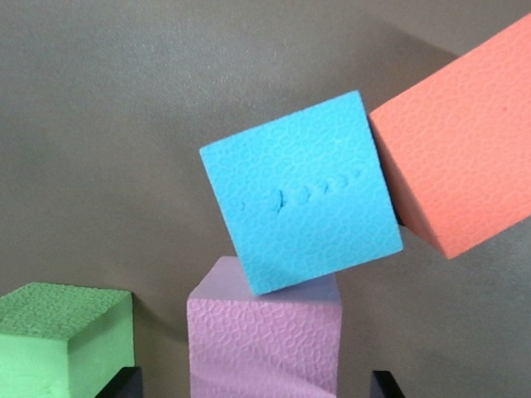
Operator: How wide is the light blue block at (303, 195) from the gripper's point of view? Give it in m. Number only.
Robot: 0.060
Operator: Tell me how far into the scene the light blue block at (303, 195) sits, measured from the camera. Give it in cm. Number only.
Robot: 13.9
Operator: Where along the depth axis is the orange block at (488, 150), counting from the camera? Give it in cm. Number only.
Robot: 13.0
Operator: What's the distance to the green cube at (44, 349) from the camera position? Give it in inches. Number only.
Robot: 6.5
